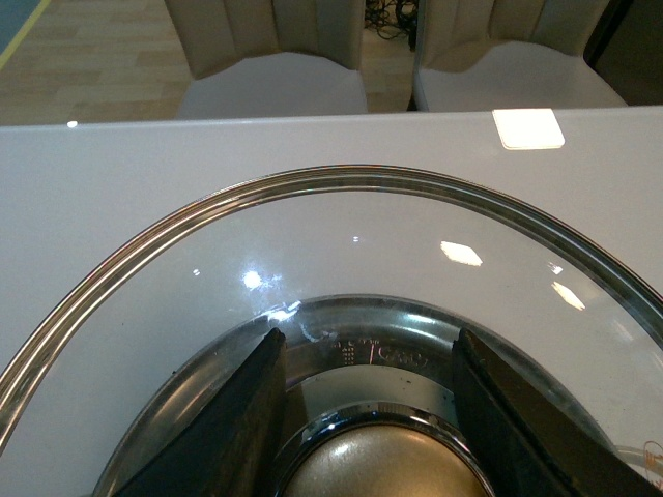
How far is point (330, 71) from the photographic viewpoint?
105.7 cm

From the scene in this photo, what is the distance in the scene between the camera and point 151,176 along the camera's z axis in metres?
0.472

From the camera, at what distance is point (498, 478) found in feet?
0.252

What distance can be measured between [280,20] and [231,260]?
3.586 feet

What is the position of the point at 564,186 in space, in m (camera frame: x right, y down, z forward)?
(0.251, -0.073, 0.442)

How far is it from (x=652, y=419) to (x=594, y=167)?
0.404 metres

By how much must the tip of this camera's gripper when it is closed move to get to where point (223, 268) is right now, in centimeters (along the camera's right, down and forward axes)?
(-5.3, -1.6, 6.9)

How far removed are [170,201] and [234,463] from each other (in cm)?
43.0

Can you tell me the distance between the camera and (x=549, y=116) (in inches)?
19.66

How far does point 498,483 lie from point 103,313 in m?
0.136

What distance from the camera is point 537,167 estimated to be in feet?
1.502

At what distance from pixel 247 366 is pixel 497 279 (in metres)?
0.118

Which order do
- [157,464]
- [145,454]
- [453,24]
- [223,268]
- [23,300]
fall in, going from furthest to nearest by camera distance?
[453,24] → [23,300] → [223,268] → [145,454] → [157,464]

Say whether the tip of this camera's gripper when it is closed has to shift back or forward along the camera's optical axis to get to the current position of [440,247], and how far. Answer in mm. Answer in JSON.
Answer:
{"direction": "forward", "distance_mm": 69}

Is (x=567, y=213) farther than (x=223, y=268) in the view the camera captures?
Yes

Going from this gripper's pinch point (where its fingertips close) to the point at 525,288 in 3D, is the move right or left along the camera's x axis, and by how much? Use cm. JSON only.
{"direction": "right", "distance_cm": 6.8}

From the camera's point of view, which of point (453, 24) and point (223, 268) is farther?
point (453, 24)

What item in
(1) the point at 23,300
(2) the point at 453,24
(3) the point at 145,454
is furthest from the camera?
(2) the point at 453,24

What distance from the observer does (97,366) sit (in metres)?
0.149

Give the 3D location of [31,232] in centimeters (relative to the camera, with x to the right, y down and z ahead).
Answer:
(-31.7, -2.4, 43.5)

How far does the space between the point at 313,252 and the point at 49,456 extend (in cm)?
11.5

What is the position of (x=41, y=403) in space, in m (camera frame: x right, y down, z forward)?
(-0.094, 0.048, 0.134)

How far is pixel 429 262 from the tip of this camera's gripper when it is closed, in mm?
79

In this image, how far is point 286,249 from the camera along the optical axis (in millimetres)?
173

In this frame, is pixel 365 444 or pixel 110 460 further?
pixel 110 460

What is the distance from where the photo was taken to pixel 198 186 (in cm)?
46.1

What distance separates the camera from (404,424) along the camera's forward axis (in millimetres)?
80
